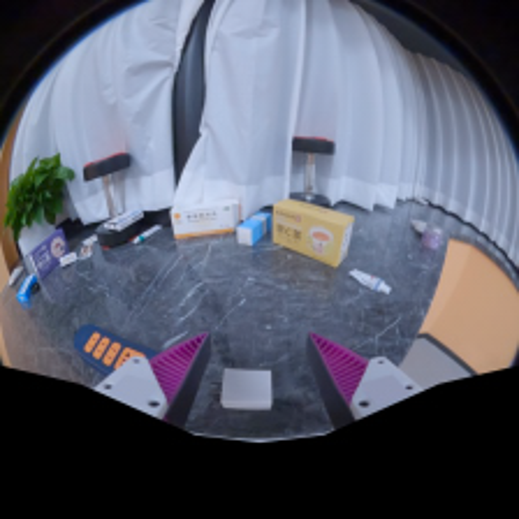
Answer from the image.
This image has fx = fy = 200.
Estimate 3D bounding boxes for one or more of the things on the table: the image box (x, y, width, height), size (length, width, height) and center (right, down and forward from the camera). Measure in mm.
white small box: [220, 368, 51, 42], [50, 41, 28], [-13, 144, 185] mm

